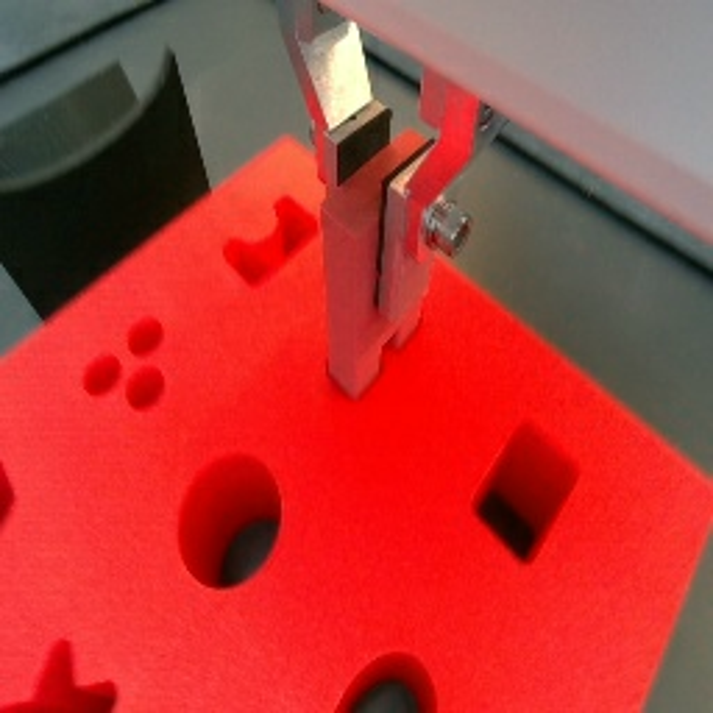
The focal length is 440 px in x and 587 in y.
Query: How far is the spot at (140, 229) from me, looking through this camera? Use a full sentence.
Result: The depth of the spot at (140, 229) is 26.7 centimetres.
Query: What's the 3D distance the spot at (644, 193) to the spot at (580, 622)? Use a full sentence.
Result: The distance of the spot at (644, 193) from the spot at (580, 622) is about 10.8 centimetres.
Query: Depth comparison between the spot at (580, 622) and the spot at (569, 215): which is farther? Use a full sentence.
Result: Measured from the camera, the farther of the spot at (580, 622) and the spot at (569, 215) is the spot at (569, 215).
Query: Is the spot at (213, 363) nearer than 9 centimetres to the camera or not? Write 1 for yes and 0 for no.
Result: 0
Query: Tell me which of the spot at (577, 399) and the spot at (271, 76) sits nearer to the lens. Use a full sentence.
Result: The nearer to the camera, of the spot at (577, 399) and the spot at (271, 76), is the spot at (577, 399).
